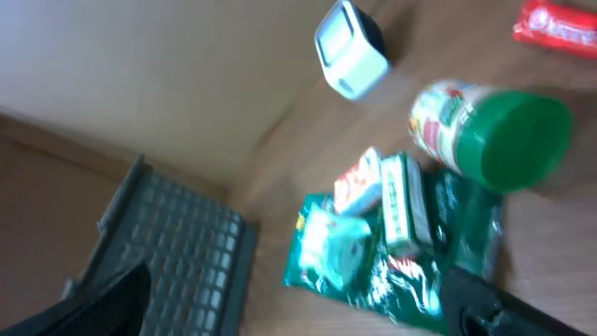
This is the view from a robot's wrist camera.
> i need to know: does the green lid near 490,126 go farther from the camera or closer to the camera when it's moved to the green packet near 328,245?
farther
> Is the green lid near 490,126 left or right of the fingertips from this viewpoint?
right
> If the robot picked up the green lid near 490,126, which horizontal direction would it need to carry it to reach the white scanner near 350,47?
left
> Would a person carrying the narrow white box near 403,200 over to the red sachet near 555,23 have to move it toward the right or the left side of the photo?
right
